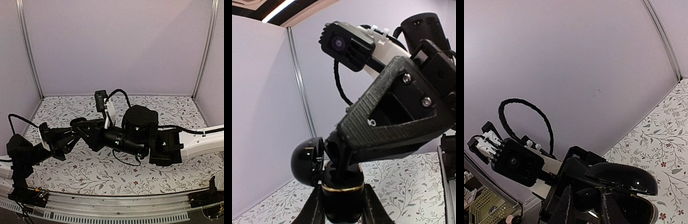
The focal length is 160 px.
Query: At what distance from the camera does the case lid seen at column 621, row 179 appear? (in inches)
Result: 3.5 in.
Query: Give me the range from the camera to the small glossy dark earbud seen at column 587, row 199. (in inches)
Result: 3.1 in.
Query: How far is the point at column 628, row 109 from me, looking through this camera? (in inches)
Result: 26.7 in.
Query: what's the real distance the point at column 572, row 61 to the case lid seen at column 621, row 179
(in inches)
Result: 20.7 in.
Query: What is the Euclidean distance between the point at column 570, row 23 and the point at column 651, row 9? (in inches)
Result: 16.0 in.
